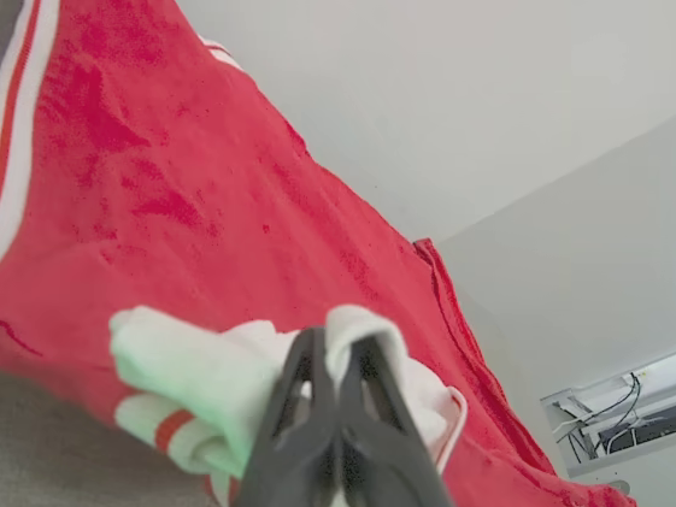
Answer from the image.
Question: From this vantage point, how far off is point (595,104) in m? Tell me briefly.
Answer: Close to 0.695 m.

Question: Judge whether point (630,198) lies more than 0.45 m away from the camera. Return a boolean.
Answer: true

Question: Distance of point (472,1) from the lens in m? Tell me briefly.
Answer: Somewhere near 0.563 m.

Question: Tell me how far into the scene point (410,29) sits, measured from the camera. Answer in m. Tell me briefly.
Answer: 0.580 m, roughly.

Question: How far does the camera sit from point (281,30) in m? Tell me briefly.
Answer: It's roughly 0.556 m from the lens.

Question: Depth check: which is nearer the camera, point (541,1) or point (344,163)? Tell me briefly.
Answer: Point (541,1) is closer.

